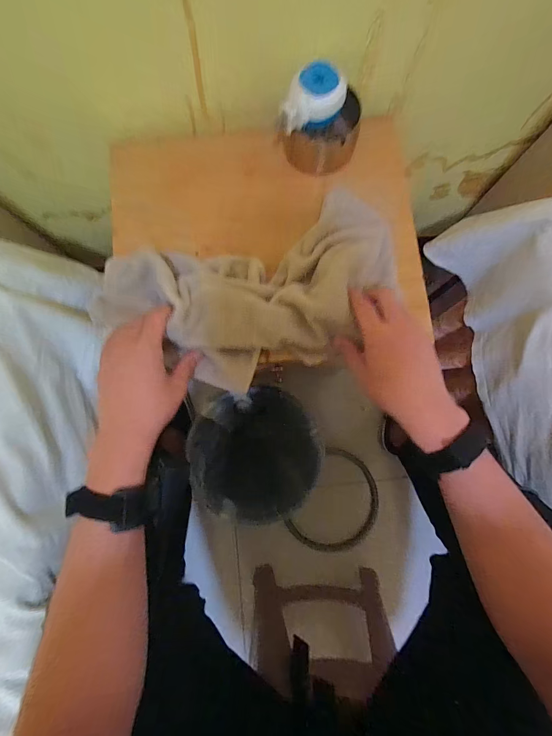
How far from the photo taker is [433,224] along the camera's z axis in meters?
0.703

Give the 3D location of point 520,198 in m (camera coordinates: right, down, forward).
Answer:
(0.467, -0.323, 0.583)

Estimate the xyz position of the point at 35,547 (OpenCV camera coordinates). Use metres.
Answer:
(-0.308, 0.230, 0.391)

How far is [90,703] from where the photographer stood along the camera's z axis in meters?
0.233

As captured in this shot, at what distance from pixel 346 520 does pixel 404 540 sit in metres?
0.140

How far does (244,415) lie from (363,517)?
433mm

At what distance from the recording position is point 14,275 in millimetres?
446

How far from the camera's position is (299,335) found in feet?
1.130

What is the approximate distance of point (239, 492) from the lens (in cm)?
58.8

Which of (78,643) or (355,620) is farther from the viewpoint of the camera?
(355,620)

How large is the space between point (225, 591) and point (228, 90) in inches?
40.27

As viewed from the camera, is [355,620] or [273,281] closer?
[273,281]

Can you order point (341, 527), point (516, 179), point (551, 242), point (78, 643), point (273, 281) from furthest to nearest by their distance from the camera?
1. point (341, 527)
2. point (516, 179)
3. point (551, 242)
4. point (273, 281)
5. point (78, 643)

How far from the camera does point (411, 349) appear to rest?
28.6 centimetres

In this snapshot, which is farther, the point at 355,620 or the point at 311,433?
the point at 355,620

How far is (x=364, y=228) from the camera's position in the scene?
0.372 metres

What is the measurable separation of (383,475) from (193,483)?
495 millimetres

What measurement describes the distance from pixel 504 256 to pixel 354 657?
0.762 meters

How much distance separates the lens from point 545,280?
432 millimetres

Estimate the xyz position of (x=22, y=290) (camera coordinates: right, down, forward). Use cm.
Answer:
(-37.5, -11.4, 45.1)

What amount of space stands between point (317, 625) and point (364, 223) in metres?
0.764

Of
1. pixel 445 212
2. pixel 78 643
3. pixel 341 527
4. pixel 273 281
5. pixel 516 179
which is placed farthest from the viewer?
pixel 341 527

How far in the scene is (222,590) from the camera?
2.431ft
